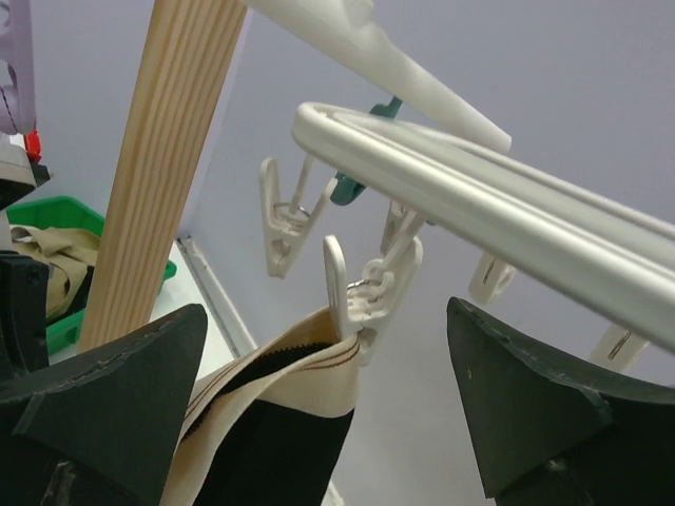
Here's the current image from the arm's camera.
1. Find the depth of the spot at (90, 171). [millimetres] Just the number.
724
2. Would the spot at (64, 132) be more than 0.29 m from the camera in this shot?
Yes.
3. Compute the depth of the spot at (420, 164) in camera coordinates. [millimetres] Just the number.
124
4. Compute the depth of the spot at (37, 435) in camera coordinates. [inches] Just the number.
2.6
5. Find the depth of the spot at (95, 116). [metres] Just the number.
0.678
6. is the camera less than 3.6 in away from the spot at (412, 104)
No.
